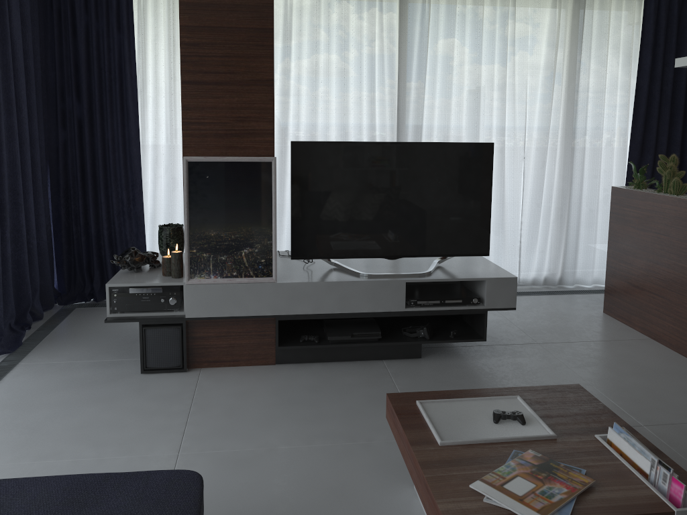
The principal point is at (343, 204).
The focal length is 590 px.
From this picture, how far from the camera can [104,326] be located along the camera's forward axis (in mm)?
4059

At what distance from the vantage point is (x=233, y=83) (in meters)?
3.20

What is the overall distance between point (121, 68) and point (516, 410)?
3737 mm

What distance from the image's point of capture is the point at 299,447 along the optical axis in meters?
2.55

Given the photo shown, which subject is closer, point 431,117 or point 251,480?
point 251,480

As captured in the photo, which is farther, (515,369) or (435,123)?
(435,123)

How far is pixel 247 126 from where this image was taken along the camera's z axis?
10.6 ft

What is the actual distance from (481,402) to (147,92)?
351 centimetres

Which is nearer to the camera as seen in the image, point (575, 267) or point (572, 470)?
point (572, 470)

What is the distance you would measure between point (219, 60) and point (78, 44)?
1.79 m

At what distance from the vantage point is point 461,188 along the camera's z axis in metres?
3.61

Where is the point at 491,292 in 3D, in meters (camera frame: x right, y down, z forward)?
(0.87, 0.52, 3.50)

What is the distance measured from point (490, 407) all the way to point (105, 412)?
1.82 meters

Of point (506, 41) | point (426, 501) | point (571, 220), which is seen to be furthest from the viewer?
point (571, 220)

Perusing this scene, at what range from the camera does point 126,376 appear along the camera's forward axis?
326cm

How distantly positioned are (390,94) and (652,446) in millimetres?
3415

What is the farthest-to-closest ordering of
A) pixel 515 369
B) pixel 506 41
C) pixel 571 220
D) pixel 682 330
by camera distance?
pixel 571 220
pixel 506 41
pixel 682 330
pixel 515 369

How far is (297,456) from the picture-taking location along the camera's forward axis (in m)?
2.48

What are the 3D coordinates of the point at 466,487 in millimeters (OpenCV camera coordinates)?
(355, 815, 1709)

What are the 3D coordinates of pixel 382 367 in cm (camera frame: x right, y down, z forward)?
(22, 94, 342)

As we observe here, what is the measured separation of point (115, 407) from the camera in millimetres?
2899

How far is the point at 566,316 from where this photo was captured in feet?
14.4

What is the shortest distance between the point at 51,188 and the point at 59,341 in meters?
1.30
